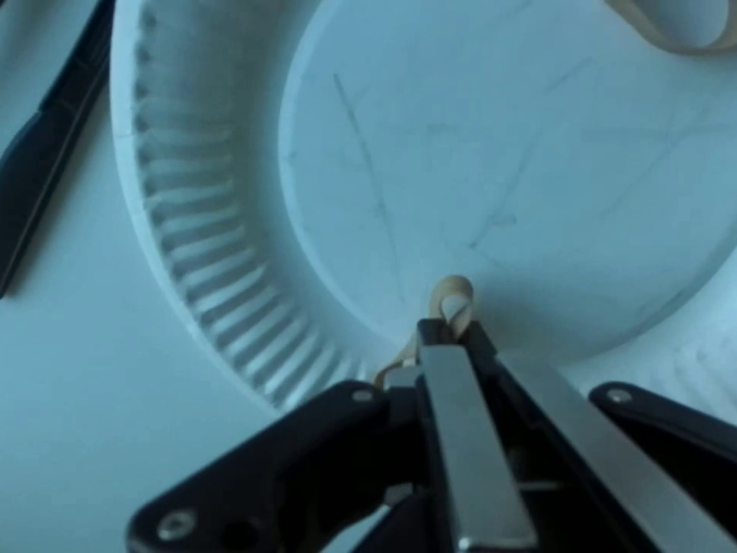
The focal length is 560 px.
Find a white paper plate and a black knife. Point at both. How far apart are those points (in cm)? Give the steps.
White paper plate: pixel (375, 144), depth ~ 17.1 cm
Black knife: pixel (37, 154), depth ~ 18.4 cm
Gap in the image plane ~ 11.0 cm
Depth gap = 18.4 - 17.1 = 1.3 cm
Distance = sqrt(gap in the image plane**2 + depth gap**2) = sqrt(11.0**2 + 1.3**2) = 11.1 cm
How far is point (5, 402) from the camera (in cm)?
23.4
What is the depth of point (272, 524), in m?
0.08
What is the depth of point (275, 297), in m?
0.19
